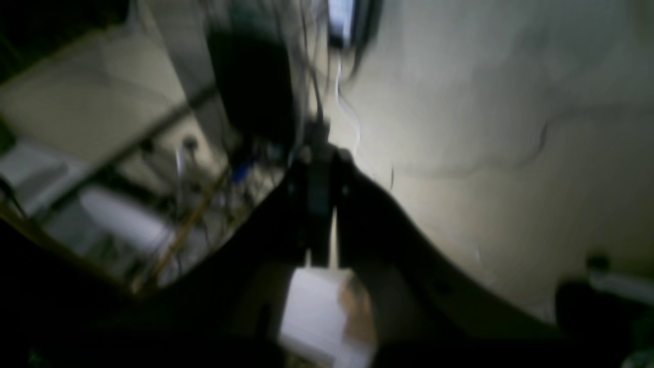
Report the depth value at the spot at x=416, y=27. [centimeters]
I'd estimate 41.7 centimeters.

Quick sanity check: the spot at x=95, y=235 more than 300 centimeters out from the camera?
no

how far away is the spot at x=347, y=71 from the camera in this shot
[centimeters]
It's about 50.6 centimeters away.

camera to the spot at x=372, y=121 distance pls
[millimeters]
The spot at x=372, y=121 sits about 559 millimeters away.

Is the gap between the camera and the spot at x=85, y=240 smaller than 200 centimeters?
yes

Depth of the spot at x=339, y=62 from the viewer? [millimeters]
About 501 millimeters.

